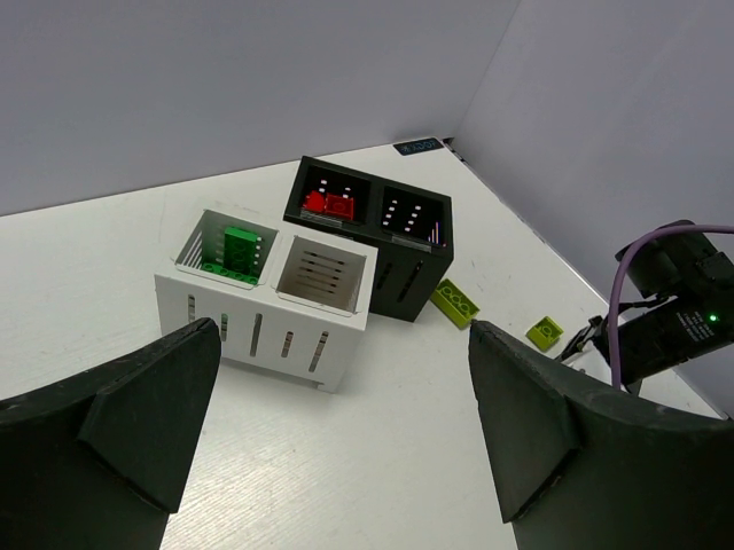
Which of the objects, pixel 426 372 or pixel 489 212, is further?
pixel 489 212

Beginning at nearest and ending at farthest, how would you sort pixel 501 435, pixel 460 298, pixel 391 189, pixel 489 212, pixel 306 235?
pixel 501 435, pixel 306 235, pixel 391 189, pixel 460 298, pixel 489 212

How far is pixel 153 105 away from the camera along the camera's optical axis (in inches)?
21.00

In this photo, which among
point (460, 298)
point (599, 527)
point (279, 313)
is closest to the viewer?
point (599, 527)

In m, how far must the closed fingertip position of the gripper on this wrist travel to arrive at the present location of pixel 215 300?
0.276

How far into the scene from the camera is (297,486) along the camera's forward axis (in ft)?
1.405

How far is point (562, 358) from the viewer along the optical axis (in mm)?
489

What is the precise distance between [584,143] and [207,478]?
2.341ft

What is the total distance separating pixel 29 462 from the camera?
66 mm

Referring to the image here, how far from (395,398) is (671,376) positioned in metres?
0.432

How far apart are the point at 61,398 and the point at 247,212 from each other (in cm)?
38.8

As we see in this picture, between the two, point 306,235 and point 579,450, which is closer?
point 579,450

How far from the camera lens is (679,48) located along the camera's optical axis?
58.6 centimetres

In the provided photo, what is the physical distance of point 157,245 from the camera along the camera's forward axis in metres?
0.558

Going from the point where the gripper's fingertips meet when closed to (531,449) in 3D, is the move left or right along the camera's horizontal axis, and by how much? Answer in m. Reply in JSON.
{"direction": "right", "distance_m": 0.042}

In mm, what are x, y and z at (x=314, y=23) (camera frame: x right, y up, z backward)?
(-56, 326, -570)

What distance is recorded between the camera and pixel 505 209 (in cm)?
79.6

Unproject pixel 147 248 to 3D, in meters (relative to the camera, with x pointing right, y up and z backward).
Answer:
(-0.261, 0.039, -0.553)

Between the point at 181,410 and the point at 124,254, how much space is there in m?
0.485

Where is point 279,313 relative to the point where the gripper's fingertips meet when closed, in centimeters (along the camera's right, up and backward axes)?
(-6.5, -1.4, -25.0)

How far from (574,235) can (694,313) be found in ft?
1.309

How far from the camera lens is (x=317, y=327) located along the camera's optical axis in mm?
407

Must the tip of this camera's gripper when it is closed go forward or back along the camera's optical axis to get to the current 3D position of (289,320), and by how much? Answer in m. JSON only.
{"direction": "forward", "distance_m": 0.256}

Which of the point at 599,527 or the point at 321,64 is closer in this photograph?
the point at 599,527

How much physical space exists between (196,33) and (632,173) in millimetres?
631

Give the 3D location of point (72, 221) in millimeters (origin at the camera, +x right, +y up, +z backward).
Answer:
(-351, 71, -548)

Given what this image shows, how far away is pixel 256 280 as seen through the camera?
484mm
